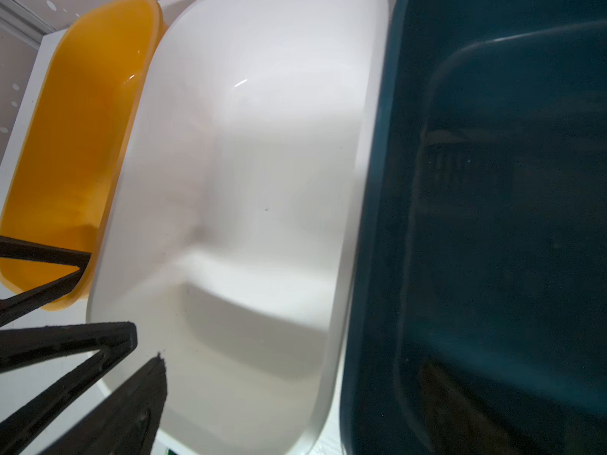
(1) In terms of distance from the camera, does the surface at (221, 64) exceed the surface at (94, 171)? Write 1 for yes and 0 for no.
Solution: 0
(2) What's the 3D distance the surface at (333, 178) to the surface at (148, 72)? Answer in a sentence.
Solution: It's about 5.5 inches.
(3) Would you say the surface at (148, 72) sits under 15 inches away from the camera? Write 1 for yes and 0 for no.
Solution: 1
